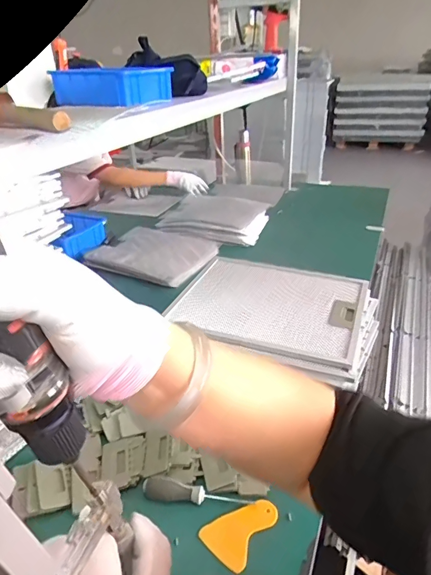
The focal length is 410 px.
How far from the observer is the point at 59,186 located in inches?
43.59

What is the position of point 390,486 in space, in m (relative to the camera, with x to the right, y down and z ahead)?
(0.126, 0.144, 0.293)

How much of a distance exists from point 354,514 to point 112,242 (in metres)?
1.189

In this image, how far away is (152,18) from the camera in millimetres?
1658

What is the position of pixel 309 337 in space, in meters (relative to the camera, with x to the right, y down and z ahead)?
(0.195, 0.104, 0.845)

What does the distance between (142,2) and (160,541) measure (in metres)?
1.918

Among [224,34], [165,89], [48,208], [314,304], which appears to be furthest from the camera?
[224,34]

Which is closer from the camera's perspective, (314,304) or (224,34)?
(314,304)

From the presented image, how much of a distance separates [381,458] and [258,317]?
0.582 m

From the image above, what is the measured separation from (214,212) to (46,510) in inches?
42.92

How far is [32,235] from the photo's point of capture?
3.605 ft

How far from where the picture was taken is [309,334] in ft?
2.769

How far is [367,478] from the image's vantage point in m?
0.302

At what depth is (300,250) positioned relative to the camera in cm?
162.8

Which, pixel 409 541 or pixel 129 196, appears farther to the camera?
pixel 129 196

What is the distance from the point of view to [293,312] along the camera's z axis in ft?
2.796

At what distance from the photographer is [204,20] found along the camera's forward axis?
159.8 cm

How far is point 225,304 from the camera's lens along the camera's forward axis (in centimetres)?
89.6

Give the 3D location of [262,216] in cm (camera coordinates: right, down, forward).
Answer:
(16.9, -25.4, 146.5)

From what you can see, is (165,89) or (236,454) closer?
(236,454)

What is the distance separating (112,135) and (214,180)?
0.499 metres

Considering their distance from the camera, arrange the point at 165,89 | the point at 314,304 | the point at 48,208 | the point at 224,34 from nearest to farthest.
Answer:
the point at 314,304, the point at 165,89, the point at 48,208, the point at 224,34

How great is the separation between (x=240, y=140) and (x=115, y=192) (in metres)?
0.594
